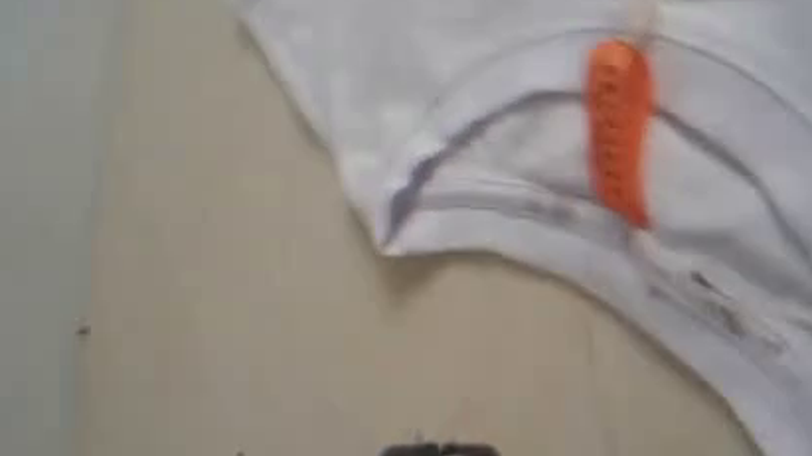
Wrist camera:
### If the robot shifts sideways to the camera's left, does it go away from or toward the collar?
Away from

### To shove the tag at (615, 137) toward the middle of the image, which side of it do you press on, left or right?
Right

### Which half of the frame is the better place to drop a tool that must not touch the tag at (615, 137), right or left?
Left

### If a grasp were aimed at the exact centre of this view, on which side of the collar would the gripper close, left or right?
Left

